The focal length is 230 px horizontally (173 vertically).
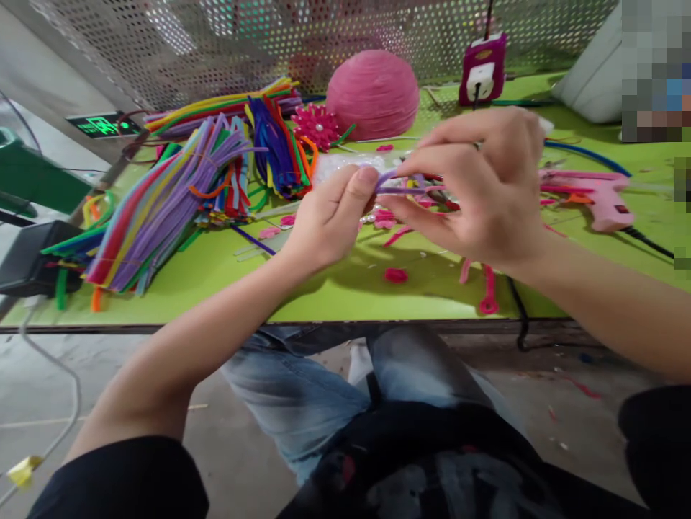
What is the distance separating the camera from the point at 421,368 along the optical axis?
42.1 cm

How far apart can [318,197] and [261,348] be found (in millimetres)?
395

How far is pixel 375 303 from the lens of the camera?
0.240 meters

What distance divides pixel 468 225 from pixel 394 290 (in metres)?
0.127

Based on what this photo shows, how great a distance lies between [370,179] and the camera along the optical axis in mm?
166

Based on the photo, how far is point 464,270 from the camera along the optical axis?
244mm

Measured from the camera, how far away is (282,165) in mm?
321

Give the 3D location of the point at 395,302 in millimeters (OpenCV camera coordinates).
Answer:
(53, 61, 237)

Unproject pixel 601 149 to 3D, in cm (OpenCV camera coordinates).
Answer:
(37.2, -21.1, 33.5)

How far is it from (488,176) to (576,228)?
25.0cm

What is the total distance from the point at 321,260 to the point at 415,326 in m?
0.376

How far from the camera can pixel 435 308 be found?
229 millimetres

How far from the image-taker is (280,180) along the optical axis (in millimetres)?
302

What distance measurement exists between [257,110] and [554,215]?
51.7 centimetres

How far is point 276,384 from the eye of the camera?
0.392 meters

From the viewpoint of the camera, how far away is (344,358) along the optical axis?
93.1cm

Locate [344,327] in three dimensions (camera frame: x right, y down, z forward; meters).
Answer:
(-0.002, 0.177, 0.441)
